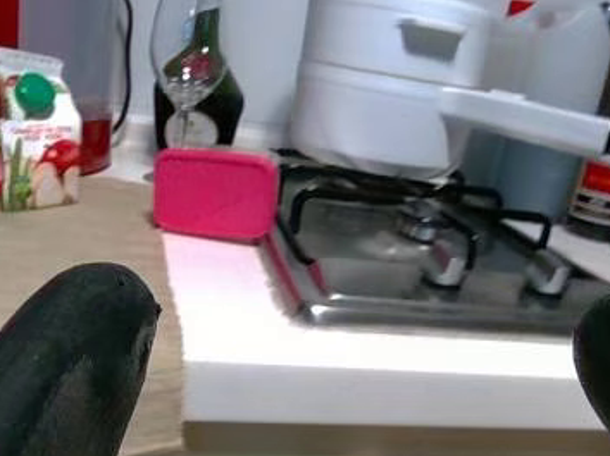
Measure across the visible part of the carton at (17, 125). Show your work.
Real size ≈ 12.3 cm
Edge pixels: (13, 211), (21, 51)
Size in the image = √((21 − 13)² + (211 − 51)²) = 160 px
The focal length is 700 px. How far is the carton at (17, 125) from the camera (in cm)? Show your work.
Depth = focal length × real size ÷ size in the image = 700 × 12.3 ÷ 160 = 53.8 cm
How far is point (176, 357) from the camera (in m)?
0.34
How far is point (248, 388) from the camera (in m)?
0.36
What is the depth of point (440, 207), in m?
0.61
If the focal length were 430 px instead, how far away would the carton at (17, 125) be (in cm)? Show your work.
Depth = focal length × real size ÷ size in the image = 430 × 12.3 ÷ 160 = 33.1 cm
